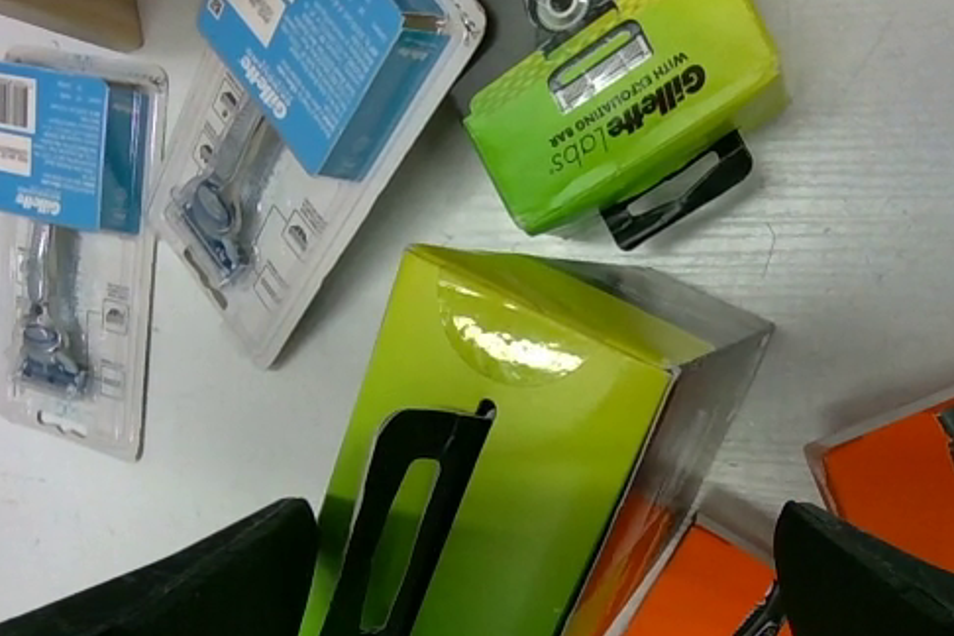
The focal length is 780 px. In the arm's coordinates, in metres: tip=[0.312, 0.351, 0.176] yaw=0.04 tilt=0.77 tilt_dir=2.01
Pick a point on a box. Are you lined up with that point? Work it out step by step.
Box: at (491, 568)
Where the gripper would land if lowered vertically: (530, 506)
Error right in the image ≈ -0.002 m
Error up in the image ≈ -0.008 m
Image right, in the arm's axes = (cos(yaw), sin(yaw)) = (cos(0.04), sin(0.04)) = (0.999, 0.040)
Image up, in the arm's axes = (-sin(yaw), cos(yaw)) = (-0.040, 0.999)
Move = error right × image right + error up × image up = -0.002 × (0.999, 0.040) + (-0.008) × (-0.040, 0.999) = (-0.002, -0.008) m
Target = tip + move = (0.312, 0.351) + (-0.002, -0.008) = (0.310, 0.343) m
Distance to move = √((-0.002)² + (-0.008)²) = 0.008 m
Lined up (within 0.02 m)? 0.008 < 0.02, so yes
